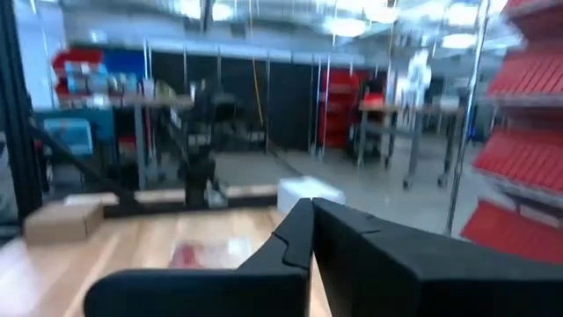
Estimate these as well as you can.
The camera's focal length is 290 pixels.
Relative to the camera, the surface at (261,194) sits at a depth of 0.8 m.
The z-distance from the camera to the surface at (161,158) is 3.0 m.
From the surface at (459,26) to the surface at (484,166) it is 3.7 m.
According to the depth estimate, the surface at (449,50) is 4.1 m from the camera.
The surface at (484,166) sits 1.3 m from the camera.
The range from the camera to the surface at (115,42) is 3.7 m.
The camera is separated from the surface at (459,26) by 4.0 m.
